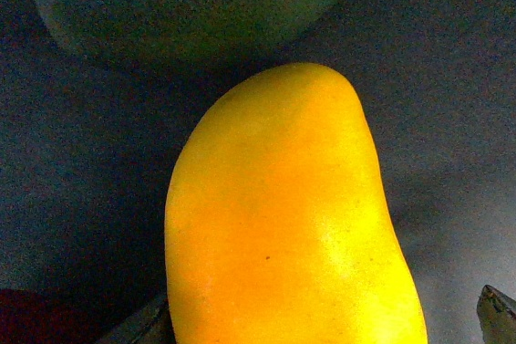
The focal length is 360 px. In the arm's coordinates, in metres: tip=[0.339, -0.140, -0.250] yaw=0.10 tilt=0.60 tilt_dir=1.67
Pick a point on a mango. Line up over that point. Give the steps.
Mango: pixel (292, 262)
Where the gripper would land: (320, 293)
Gap right in the picture ≈ -0.008 m
Gap up in the picture ≈ 0.010 m
Picture right, in the arm's axes = (cos(yaw), sin(yaw)) = (cos(0.10), sin(0.10)) = (0.995, 0.100)
Picture up, in the arm's axes = (-sin(yaw), cos(yaw)) = (-0.100, 0.995)
Move = gap right × picture right + gap up × picture up = -0.008 × (0.995, 0.100) + 0.010 × (-0.100, 0.995) = (-0.009, 0.009) m
Target = tip + move = (0.339, -0.140) + (-0.009, 0.009) = (0.330, -0.131) m
Distance to move = √((-0.009)² + 0.009²) = 0.013 m
Already lined up (within 0.02 m)? 0.013 < 0.02, so yes
